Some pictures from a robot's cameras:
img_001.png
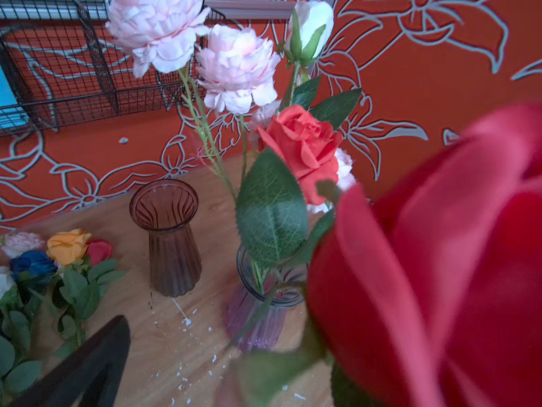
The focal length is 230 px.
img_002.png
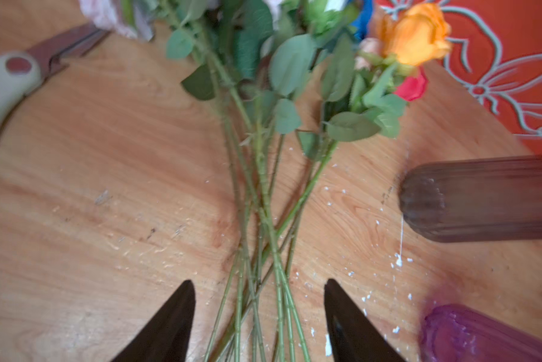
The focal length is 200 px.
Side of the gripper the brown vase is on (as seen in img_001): left
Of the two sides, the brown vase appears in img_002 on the right.
